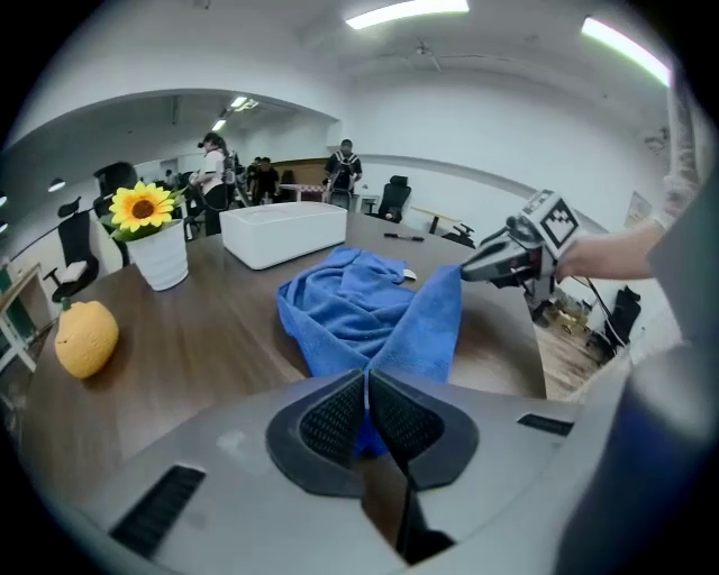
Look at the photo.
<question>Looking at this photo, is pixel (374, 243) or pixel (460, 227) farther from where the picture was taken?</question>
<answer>pixel (460, 227)</answer>
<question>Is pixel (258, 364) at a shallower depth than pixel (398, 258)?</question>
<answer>yes</answer>
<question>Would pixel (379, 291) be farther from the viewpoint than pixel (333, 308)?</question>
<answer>yes</answer>
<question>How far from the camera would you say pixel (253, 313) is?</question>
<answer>about 197 millimetres</answer>
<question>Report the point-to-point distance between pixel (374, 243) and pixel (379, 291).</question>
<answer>about 251 millimetres</answer>
